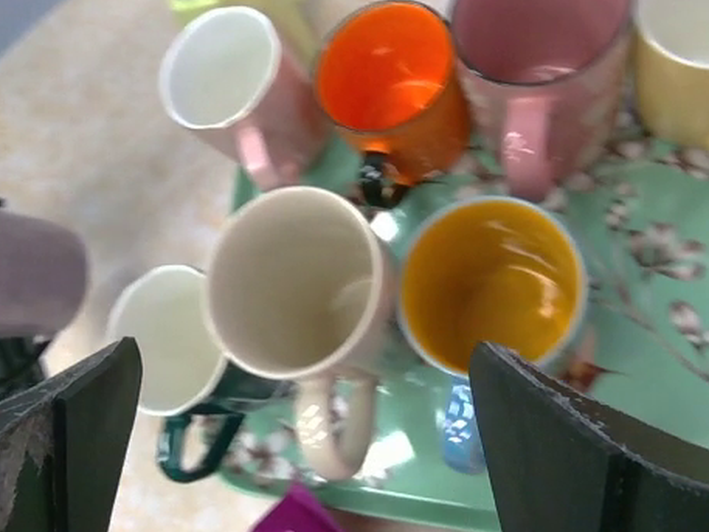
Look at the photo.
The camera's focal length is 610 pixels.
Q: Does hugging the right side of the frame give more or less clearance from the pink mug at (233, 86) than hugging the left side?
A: more
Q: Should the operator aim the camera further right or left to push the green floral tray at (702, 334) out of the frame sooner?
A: left
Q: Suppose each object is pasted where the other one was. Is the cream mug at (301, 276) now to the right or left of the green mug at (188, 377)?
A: left
